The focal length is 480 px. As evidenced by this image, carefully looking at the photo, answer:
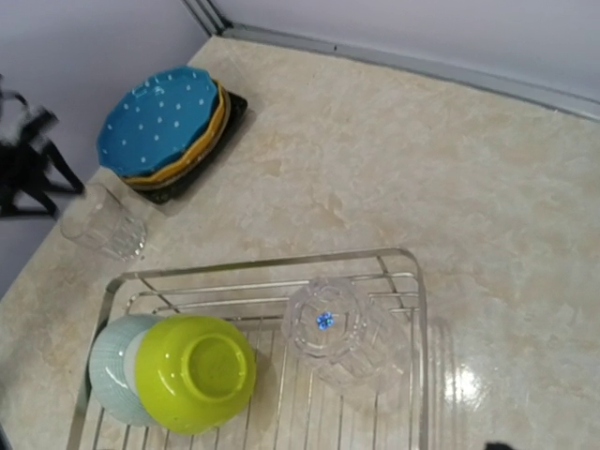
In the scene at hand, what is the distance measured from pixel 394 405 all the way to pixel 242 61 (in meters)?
0.576

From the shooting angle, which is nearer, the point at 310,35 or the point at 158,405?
the point at 158,405

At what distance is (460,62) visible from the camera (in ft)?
1.820

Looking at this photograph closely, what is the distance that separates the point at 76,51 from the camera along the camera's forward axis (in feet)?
2.360

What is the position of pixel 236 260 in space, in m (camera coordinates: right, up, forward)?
(-0.068, -0.040, 0.548)

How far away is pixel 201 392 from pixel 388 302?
19.0 cm

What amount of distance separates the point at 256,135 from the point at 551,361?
0.452 meters

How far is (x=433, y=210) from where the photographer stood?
1.547ft

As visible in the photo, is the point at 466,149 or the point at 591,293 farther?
the point at 466,149

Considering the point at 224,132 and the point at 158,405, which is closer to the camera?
the point at 158,405

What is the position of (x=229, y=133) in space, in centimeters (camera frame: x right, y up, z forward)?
(-9.0, 12.4, 63.8)

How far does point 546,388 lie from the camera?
1.139ft

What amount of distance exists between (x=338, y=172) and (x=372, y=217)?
0.079 m

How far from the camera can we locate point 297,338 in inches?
13.44

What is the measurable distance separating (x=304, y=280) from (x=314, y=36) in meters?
0.427

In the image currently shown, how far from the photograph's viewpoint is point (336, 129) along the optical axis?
1.912ft

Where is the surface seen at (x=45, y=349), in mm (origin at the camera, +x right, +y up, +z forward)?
(-353, -175, 618)

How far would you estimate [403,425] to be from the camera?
0.382 meters

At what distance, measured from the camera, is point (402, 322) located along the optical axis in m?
0.429

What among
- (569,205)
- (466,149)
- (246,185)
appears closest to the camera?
(569,205)

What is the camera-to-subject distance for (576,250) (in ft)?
1.274

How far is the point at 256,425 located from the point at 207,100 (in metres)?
0.423

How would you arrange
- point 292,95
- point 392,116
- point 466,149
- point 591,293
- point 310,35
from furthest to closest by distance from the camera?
point 310,35 → point 292,95 → point 392,116 → point 466,149 → point 591,293
